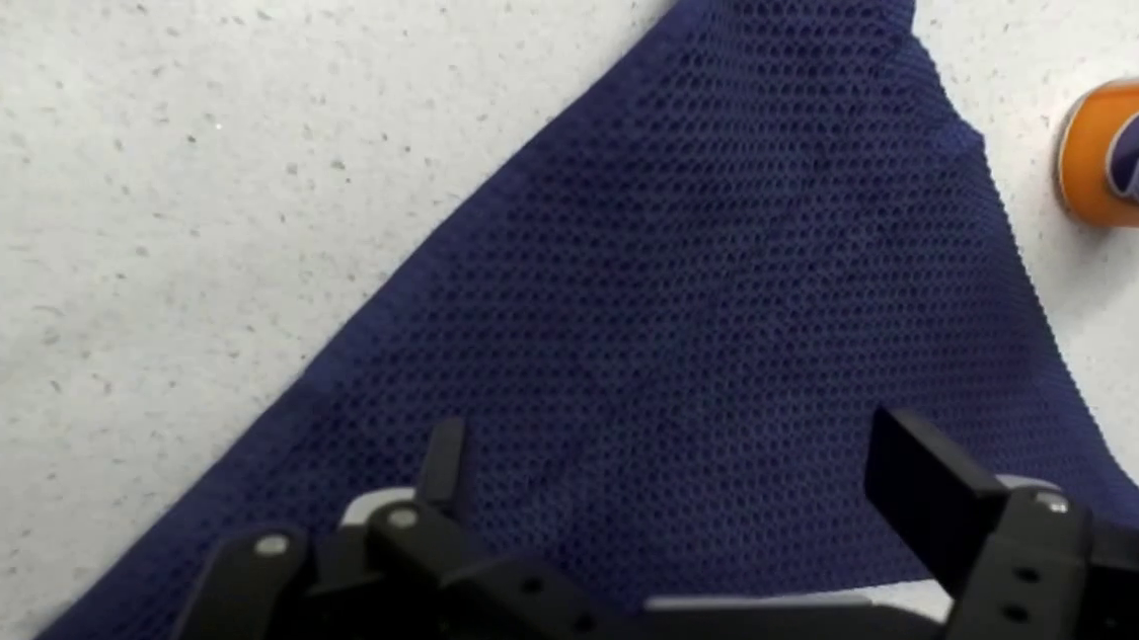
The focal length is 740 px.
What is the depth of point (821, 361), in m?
0.27
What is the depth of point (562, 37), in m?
0.22
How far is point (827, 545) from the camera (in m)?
0.29
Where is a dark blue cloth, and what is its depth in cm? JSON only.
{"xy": [725, 271], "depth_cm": 25.0}
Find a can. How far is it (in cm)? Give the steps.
Location: (1117, 135)
Opposite edges: (1115, 81), (1115, 226)
Span in pixels = 226 - 81 = 145 px
Physical span ≈ 5.4 cm
Depth = focal length × physical span / span in pixels = 740 × 5.4 / 145 = 27.6 cm
